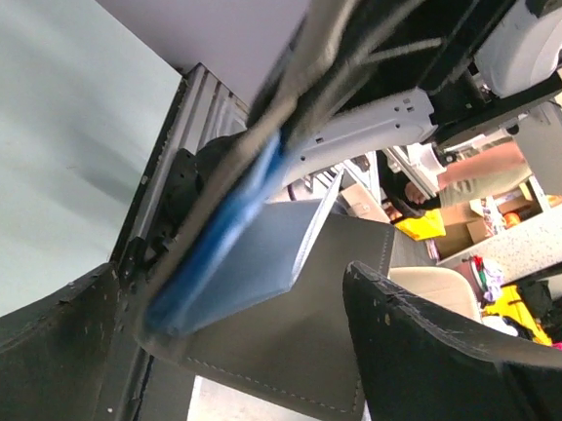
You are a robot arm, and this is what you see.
Depth reading at pixel <434, 223>? Answer: The depth is 131.2 in.
How much more remote from the camera is pixel <444, 248> than pixel <403, 179>? Answer: I'd say 93.6 in.
the depth at pixel <171, 29>? Answer: It's about 26.4 in away.
Please tell me the depth of pixel <358, 171> as seen from the camera. Answer: 41.3 in, roughly.
distance camera pixel <147, 406> Answer: It's about 15.6 in away.
camera to pixel <174, 146> distance pls Answer: Roughly 22.9 in.
